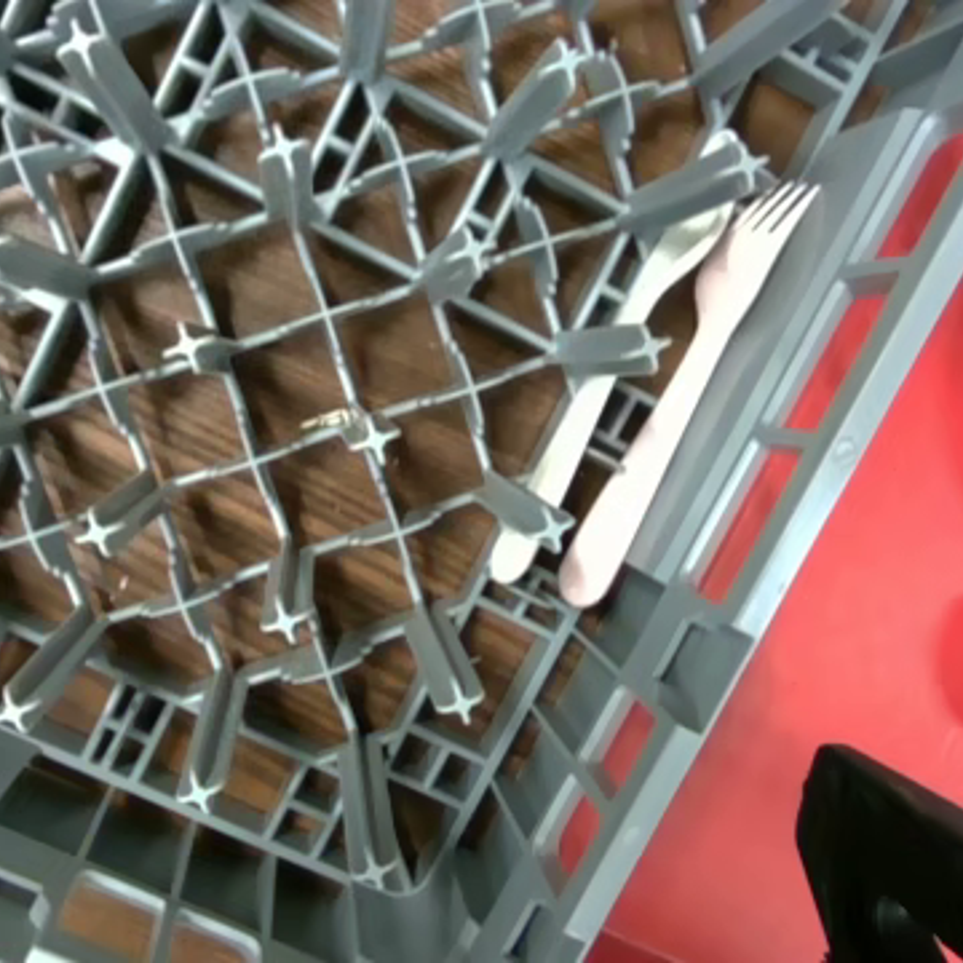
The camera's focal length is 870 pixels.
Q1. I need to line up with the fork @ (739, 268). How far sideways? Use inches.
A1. right 4.5 inches

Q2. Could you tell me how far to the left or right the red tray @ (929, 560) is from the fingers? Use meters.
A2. right 0.210 meters

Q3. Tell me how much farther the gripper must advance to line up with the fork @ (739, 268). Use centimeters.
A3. approx. 21.2 centimeters

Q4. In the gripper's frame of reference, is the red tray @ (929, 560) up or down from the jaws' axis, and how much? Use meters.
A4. down 0.101 meters

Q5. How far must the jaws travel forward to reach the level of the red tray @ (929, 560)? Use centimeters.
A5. approx. 21.6 centimeters

